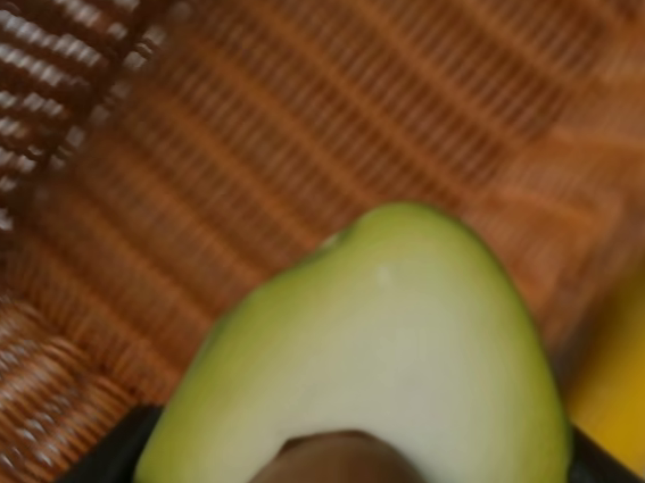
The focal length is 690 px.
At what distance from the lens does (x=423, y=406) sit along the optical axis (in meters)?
0.096

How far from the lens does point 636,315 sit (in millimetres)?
227

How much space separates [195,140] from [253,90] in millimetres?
29

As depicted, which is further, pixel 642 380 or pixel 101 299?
pixel 101 299

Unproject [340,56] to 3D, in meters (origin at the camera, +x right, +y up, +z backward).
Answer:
(0.006, 0.066, -0.248)

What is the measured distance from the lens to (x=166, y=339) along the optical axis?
0.267m

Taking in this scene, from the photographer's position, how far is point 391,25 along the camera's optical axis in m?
0.245

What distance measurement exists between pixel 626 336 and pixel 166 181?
0.169m

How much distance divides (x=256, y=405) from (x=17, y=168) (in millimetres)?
204

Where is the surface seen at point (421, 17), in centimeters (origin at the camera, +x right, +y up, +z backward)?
(3.4, 7.8, -24.3)

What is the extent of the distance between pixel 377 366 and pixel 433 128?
16.5 cm

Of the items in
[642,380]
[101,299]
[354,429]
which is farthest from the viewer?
[101,299]

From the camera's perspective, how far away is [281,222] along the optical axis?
0.842 ft

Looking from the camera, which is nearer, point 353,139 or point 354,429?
point 354,429

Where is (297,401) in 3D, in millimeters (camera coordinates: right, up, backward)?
(-3, -22, -96)

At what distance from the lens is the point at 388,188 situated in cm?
25.1

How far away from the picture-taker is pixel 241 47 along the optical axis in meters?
0.252

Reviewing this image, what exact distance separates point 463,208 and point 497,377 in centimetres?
16.0

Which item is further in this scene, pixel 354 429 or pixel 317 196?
pixel 317 196

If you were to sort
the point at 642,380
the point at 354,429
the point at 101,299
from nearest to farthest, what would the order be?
the point at 354,429, the point at 642,380, the point at 101,299

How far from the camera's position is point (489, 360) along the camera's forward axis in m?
0.093

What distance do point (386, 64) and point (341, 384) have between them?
0.565 feet

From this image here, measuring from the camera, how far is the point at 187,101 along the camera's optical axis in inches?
10.11
